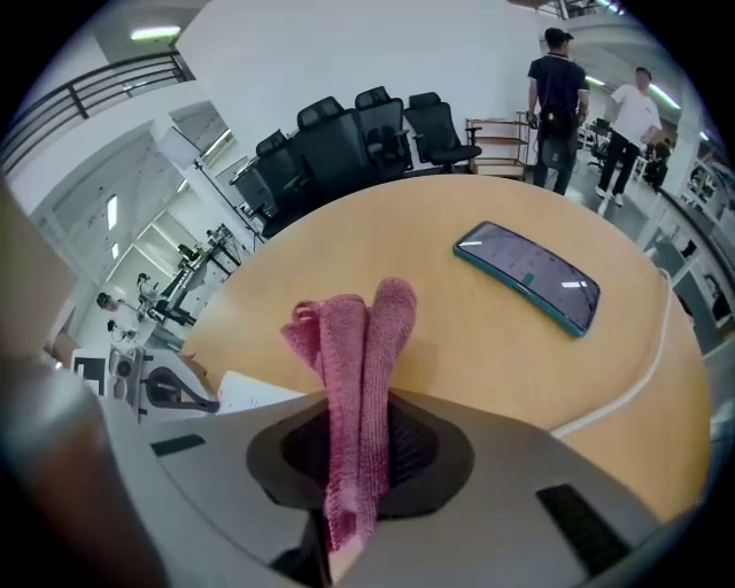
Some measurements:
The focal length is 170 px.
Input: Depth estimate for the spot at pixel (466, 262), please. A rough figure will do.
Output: 19 cm.
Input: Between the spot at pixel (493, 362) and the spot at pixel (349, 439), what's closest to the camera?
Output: The spot at pixel (349, 439).
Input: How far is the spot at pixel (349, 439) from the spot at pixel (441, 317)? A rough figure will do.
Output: 14 cm.
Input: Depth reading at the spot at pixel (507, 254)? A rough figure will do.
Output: 17 cm.
